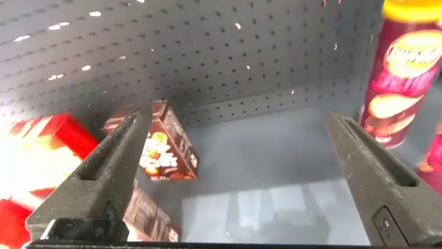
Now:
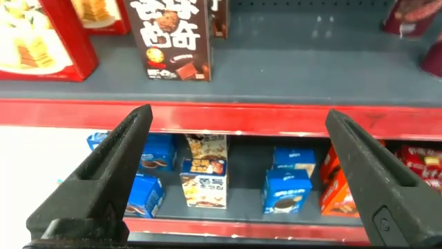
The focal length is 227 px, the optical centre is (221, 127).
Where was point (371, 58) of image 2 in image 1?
[341, 192]
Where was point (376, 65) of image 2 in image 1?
[345, 205]
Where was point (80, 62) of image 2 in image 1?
out of view
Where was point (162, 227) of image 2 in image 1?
out of view
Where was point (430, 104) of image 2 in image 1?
out of view
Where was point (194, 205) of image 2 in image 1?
out of view
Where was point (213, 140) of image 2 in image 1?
hidden
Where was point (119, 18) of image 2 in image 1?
hidden
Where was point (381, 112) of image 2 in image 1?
out of view
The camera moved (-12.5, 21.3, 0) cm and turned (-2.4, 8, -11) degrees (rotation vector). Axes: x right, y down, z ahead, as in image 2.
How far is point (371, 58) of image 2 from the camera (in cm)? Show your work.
Same point in image 1: (341, 192)
Lens distortion: small
Without the rotation = (341, 192) rotated by (2.4, -8, 11) degrees = (290, 196)
Parallax in y = 196 - 58 = 138 px
Pixels from centre = 196 - 127 = 69 px
Depth = (focal length × move down - pixels from centre × move ahead) / parallax = (227 × 21.3 - 69 × 0) / 138 = (4835.1 - 0) / 138 = 4835.1 / 138 = 35.0 cm
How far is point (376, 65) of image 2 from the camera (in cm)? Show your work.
Same point in image 1: (345, 205)
Lens distortion: small
Without the rotation = (345, 205) rotated by (2.4, -8, 11) degrees = (291, 208)
Parallax in y = 208 - 65 = 143 px
Pixels from centre = 208 - 127 = 81 px
Depth = (focal length × move down - pixels from centre × move ahead) / parallax = (227 × 21.3 - 81 × 0) / 143 = (4835.1 - 0) / 143 = 4835.1 / 143 = 33.8 cm
